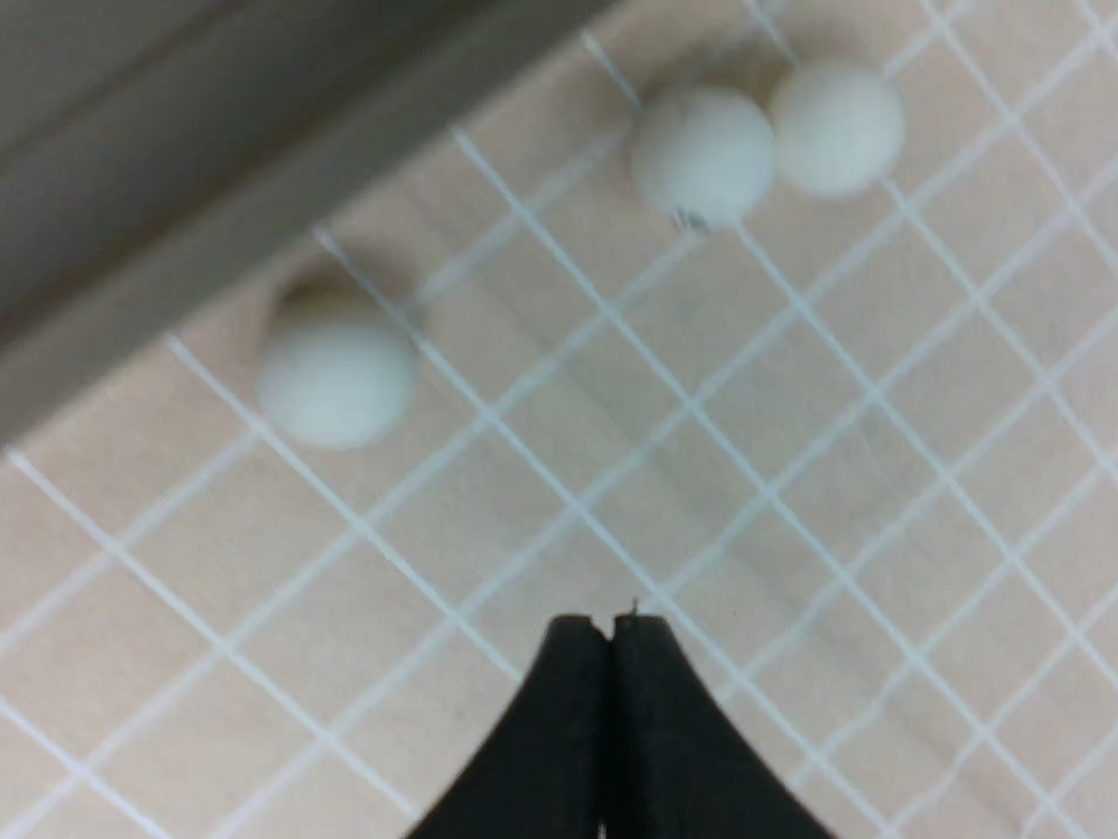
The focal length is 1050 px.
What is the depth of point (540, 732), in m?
0.09
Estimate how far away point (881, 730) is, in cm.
33.5
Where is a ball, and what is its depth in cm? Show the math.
Location: (836, 103)
Opposite edges: (829, 60), (851, 194)
Span in the image = √((851 − 829)² + (194 − 60)²) = 136 px
Real span ≈ 3.6 cm
Distance = focal length × real span / span in the image = 1050 × 3.6 / 136 = 27.8 cm
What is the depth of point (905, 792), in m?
0.34
